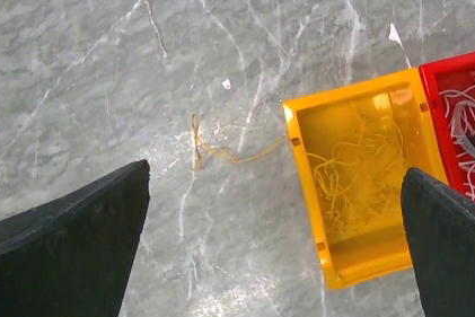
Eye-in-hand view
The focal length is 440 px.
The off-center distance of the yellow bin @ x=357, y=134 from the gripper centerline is 6.9 cm to the right.
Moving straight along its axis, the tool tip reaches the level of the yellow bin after 19.0 cm.
